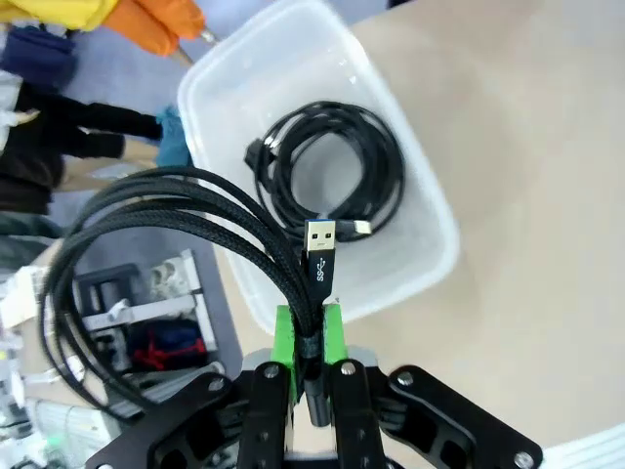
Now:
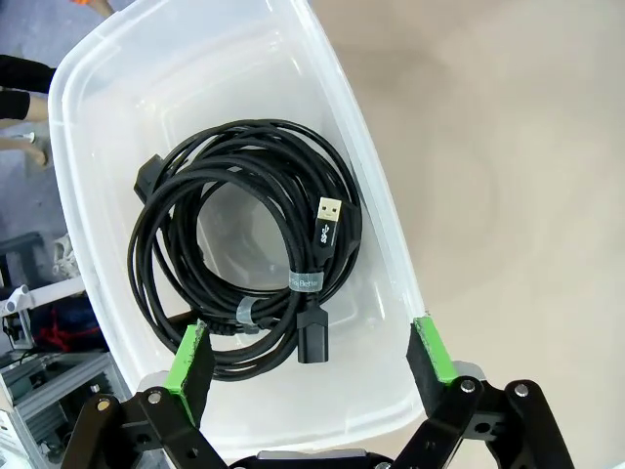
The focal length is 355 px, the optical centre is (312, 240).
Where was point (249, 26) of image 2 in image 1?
[312, 46]
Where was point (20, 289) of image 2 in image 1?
[121, 303]
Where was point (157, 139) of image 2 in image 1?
[255, 129]
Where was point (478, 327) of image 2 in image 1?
[508, 240]
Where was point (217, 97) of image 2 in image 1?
[297, 97]
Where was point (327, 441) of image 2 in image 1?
[384, 300]
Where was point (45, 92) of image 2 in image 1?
[138, 134]
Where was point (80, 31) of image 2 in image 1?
[162, 82]
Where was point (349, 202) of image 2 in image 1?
[390, 145]
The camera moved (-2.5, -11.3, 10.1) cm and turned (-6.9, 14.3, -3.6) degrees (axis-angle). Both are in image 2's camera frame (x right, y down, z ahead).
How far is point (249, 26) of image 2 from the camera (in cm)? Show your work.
In image 1: (312, 46)
Lens distortion: too large to triangulate
Estimated depth ≈ 26.0 cm
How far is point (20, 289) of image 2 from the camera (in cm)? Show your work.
In image 1: (121, 303)
Lens distortion: too large to triangulate
Estimated depth ≈ 91.4 cm
